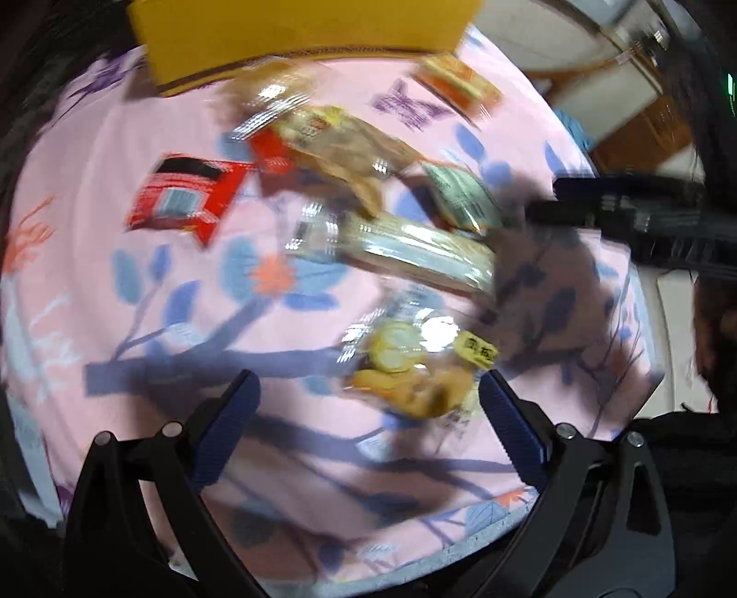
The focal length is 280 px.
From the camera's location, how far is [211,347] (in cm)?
14.1

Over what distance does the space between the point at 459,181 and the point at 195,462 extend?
0.193 meters

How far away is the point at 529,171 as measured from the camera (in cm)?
21.6

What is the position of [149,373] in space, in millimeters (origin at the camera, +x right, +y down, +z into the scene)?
(-131, 49, 128)

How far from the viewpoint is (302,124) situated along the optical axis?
15.4 centimetres

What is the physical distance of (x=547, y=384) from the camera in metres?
0.168

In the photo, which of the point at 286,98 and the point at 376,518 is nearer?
the point at 376,518

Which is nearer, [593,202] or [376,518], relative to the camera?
[593,202]

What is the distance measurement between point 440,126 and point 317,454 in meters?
0.261

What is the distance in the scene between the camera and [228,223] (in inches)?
6.25

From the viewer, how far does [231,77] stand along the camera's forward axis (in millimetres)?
189

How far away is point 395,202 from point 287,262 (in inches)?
3.18

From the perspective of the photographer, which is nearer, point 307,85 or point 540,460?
point 540,460

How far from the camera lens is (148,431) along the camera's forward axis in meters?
0.117

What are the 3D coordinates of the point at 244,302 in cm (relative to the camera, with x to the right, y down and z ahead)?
(-7.0, 0.6, 15.0)

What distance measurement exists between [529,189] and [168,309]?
11.46 inches

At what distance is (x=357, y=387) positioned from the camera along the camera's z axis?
0.454 feet
